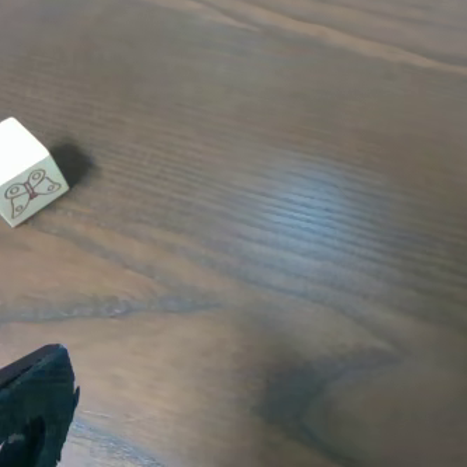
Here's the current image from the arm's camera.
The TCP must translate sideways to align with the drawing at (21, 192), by 4.6 in left.
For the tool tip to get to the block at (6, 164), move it 4.7 in left, 0.4 in up and 4.3 in forward.
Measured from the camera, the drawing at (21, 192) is 7.8 in away.
